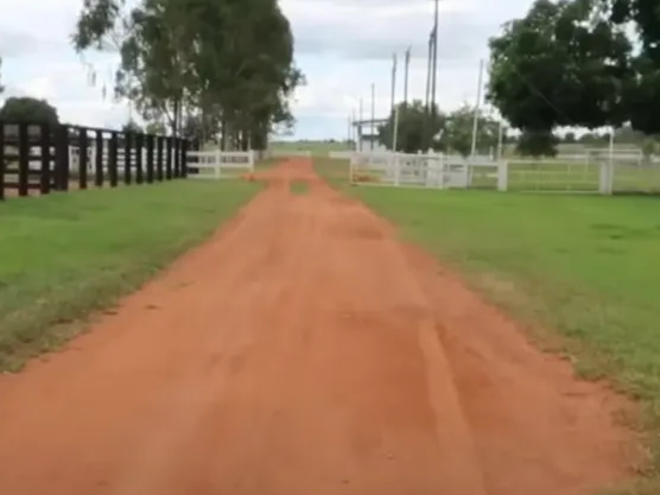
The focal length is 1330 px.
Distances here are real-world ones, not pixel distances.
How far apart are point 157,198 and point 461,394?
2172 cm

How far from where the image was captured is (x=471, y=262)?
15542 millimetres

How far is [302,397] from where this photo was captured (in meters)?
7.47

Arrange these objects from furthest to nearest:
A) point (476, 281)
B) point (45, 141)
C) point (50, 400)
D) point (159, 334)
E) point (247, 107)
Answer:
1. point (247, 107)
2. point (45, 141)
3. point (476, 281)
4. point (159, 334)
5. point (50, 400)

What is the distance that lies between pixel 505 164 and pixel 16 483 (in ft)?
137

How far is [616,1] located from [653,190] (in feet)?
25.8

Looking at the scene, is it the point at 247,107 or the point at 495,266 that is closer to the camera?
the point at 495,266

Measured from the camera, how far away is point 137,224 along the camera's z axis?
64.9ft

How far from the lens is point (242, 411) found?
7.06 meters

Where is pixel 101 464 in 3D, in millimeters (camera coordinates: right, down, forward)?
(-1022, 971, 5925)

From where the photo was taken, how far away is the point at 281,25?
2520 inches

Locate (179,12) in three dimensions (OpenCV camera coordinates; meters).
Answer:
(-6.47, -10.13, 57.46)

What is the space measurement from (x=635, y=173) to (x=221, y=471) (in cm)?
4751

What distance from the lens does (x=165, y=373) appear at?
8074 millimetres

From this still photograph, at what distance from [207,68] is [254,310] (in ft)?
164

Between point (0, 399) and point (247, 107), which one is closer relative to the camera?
point (0, 399)

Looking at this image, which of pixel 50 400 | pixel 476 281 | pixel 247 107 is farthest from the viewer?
pixel 247 107

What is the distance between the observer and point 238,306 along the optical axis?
36.2ft

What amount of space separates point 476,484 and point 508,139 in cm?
6667

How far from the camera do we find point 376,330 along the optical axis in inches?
392

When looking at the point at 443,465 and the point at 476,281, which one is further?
the point at 476,281

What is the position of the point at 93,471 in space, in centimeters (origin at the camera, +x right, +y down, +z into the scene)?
(-104, 98, 581)

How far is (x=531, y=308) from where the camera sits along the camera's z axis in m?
11.5
